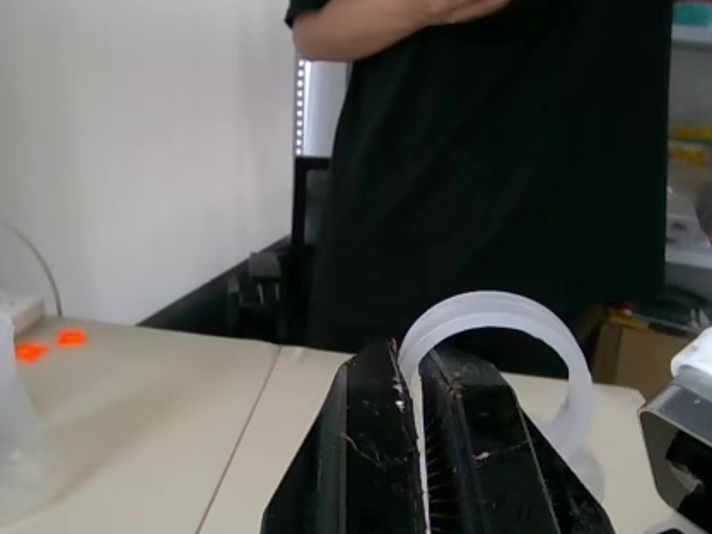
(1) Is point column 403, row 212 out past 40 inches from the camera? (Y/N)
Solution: N.
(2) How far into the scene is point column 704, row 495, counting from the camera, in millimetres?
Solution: Close to 146 millimetres.
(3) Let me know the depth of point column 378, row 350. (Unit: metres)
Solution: It's 0.088 metres away.
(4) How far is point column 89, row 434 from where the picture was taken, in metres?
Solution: The camera is 0.522 metres from point column 89, row 434.
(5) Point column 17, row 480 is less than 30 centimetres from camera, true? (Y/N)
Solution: N.
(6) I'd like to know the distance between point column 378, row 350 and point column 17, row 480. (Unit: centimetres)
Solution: Around 42.5 centimetres.
